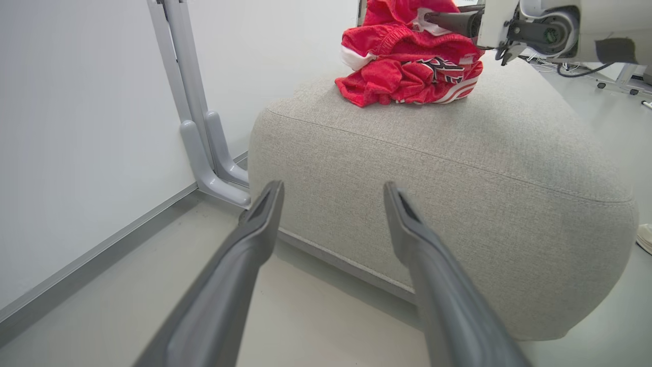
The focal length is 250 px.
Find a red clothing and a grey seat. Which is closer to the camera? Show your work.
Red clothing: pixel (397, 81), depth: about 32.8 cm
Grey seat: pixel (433, 168), depth: about 29.1 cm
Depths: 29.1 < 32.8
Closer: grey seat
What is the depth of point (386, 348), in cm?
39.5
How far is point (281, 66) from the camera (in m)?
0.77
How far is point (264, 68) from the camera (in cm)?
70.4
